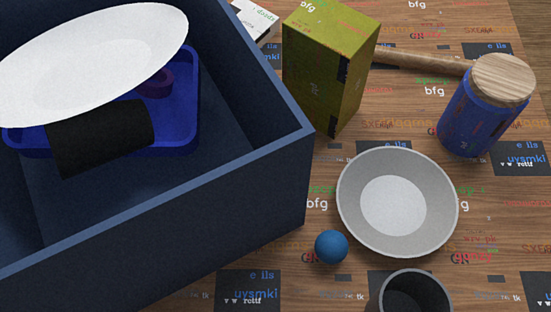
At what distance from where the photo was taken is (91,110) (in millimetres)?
464

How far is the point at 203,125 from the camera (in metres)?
0.617

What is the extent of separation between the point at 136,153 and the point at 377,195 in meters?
0.306

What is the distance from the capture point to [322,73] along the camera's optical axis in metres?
0.510

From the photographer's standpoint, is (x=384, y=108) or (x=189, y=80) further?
(x=384, y=108)

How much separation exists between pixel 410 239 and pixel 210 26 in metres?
0.346

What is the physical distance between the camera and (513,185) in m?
0.570

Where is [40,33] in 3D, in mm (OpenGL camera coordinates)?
(-325, 169, -609)

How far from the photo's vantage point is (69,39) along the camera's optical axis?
0.533 metres

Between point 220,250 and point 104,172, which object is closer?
point 220,250

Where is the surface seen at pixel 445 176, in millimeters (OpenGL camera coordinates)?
(213, -26, -551)

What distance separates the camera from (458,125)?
21.43 inches

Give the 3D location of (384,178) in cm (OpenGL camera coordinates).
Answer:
(14.2, -2.9, -57.3)

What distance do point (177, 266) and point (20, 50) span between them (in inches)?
12.43

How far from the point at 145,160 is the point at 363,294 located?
1.073ft

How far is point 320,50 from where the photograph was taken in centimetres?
48.1

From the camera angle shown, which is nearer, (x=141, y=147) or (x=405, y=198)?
(x=141, y=147)

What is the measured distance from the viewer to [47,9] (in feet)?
1.924

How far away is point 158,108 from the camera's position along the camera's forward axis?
573 millimetres

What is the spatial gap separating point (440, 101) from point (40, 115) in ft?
1.677

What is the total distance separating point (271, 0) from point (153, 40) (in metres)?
0.308
